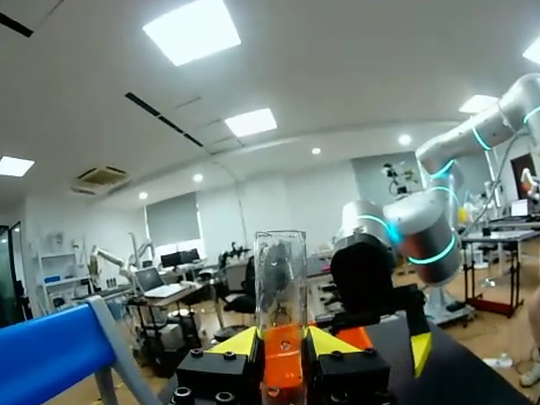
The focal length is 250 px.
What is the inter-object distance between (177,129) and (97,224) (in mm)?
3200

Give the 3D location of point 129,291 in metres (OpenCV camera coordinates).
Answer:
(-1.798, 1.056, 2.593)

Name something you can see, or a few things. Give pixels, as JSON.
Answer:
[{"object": "tube", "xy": [282, 283]}]

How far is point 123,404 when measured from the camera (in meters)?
1.148

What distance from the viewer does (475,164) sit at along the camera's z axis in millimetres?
4524

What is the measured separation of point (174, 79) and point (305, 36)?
1.215 metres

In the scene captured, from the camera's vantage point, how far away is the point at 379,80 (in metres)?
2.460

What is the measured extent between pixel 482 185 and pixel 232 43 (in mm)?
6204

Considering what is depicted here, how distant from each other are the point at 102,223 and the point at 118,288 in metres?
2.515

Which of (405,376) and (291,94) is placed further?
(291,94)

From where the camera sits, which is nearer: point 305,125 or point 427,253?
point 427,253

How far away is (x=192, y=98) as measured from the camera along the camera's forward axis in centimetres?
236.1

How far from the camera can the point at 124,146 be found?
9.478ft

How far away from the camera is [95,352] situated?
168 millimetres

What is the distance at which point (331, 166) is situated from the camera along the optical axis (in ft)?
17.363

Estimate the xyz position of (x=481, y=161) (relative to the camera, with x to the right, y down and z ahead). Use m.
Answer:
(5.283, -1.280, 4.487)

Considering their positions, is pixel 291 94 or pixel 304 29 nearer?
pixel 304 29

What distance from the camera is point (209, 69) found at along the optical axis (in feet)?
6.496
